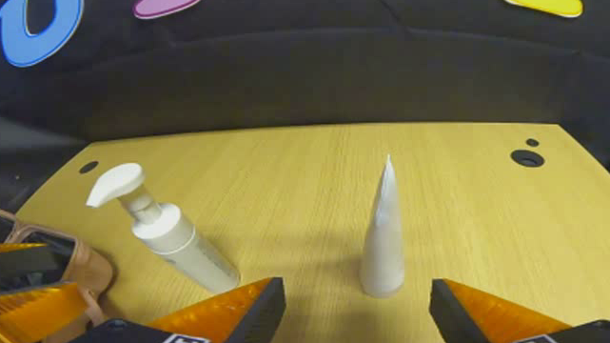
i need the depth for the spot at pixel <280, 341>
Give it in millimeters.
Around 207 millimeters.

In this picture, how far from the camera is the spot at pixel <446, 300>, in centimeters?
Estimated at 10.9 centimeters.

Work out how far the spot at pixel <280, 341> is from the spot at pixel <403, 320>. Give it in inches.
I get 4.3 inches.

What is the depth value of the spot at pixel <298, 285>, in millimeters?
Depth: 259 millimeters.

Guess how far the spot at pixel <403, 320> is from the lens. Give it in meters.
Somewhere near 0.206 meters.

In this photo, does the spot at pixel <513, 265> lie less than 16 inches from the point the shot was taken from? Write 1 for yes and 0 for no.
1

